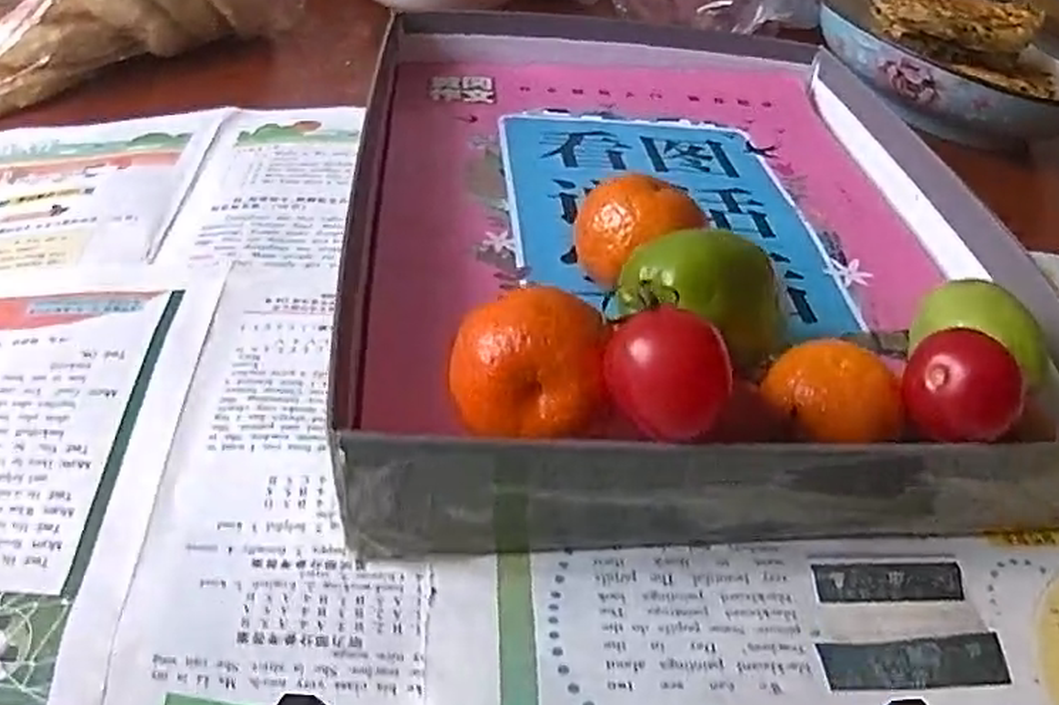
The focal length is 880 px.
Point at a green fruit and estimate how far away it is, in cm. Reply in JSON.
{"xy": [712, 273], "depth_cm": 21.8}
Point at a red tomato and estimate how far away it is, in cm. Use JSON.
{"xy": [965, 383], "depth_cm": 20.0}
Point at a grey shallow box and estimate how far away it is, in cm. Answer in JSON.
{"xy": [412, 498], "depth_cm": 19.1}
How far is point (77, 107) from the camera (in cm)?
36.4
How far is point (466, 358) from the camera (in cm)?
19.7
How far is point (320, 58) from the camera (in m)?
0.423
